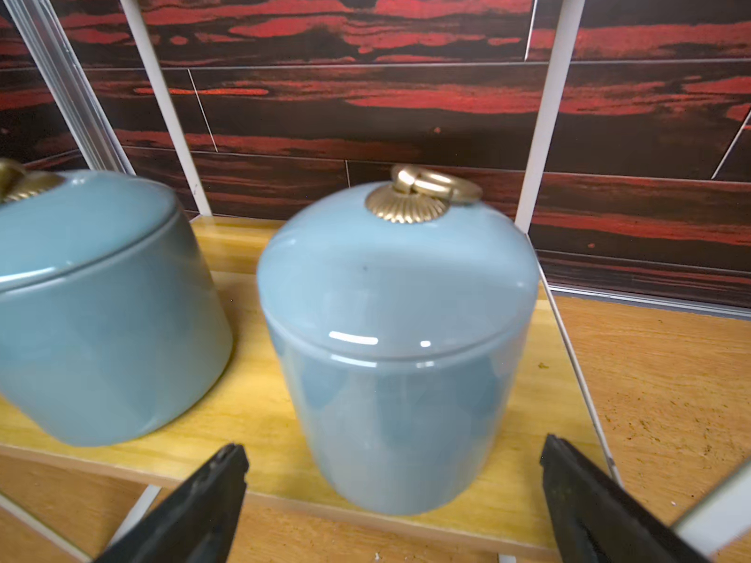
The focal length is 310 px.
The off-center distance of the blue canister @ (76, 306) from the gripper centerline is 3.7 in left.
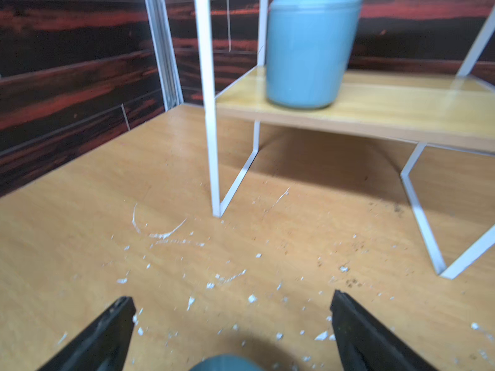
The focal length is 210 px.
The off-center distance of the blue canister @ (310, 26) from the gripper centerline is 2.5 in right.
